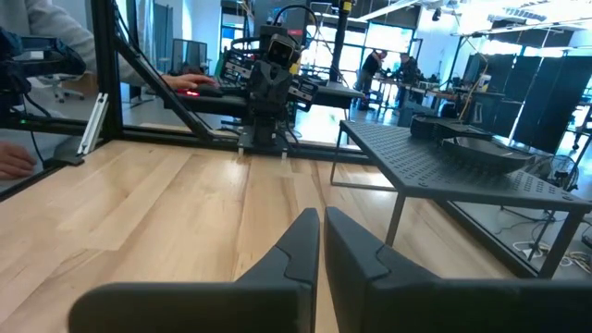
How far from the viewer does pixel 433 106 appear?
15.465ft

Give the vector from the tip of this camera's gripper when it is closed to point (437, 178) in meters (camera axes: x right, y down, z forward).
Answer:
(0.150, -0.007, 0.225)

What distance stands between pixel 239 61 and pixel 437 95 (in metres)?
4.632

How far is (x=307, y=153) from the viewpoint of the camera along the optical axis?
0.769 meters

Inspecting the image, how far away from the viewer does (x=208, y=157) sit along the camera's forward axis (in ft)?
2.253

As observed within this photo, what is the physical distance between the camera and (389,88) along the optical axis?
4.861 meters

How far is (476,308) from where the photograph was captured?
3.6 centimetres

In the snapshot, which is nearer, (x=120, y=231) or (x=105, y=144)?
(x=120, y=231)

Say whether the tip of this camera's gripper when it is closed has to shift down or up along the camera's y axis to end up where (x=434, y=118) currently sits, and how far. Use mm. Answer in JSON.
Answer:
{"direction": "up", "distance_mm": 109}

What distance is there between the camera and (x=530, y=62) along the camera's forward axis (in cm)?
416.8

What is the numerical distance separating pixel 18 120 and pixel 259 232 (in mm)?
683

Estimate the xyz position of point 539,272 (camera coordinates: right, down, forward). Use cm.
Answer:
(31.3, 13.2, 37.7)

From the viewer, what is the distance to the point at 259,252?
389mm

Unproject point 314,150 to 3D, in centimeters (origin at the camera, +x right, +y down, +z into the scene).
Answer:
(5.5, -4.9, 80.2)

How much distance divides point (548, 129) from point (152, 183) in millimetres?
5376

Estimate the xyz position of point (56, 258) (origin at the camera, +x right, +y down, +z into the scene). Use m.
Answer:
(-0.262, 0.100, 0.329)

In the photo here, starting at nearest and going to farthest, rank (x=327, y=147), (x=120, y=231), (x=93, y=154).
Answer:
1. (x=120, y=231)
2. (x=93, y=154)
3. (x=327, y=147)

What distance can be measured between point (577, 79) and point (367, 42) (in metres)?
2.842

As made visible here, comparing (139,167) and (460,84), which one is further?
(460,84)

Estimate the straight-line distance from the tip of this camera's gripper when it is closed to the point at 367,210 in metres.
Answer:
0.453

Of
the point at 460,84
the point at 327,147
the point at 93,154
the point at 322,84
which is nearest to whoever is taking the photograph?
the point at 93,154

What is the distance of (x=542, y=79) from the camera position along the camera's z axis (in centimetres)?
420.3

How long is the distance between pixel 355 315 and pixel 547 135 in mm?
5532

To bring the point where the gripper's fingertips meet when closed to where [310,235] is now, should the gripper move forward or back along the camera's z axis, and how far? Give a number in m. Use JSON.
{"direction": "back", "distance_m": 0.029}

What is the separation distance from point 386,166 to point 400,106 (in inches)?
194.21

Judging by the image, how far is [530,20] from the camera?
4123 millimetres

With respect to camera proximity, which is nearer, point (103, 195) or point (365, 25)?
point (103, 195)
